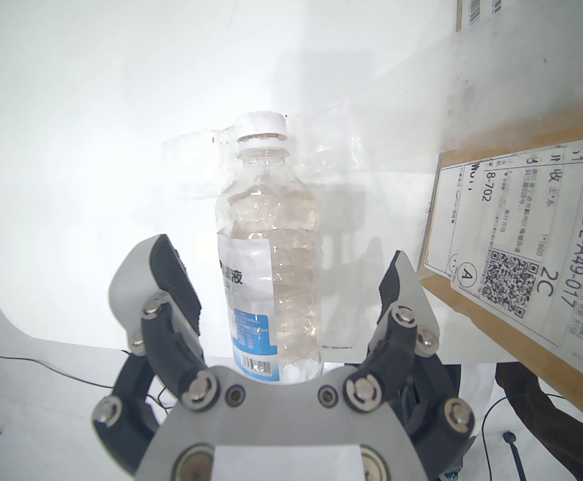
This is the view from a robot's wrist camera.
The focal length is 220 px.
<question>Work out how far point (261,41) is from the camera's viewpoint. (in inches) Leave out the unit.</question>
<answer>5.6</answer>
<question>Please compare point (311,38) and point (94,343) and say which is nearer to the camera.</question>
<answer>point (311,38)</answer>
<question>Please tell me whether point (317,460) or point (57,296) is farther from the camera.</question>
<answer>point (57,296)</answer>
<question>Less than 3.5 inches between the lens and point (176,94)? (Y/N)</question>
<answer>N</answer>
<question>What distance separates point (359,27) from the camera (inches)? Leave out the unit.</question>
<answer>5.4</answer>
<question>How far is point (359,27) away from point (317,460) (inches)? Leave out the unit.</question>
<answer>8.6</answer>
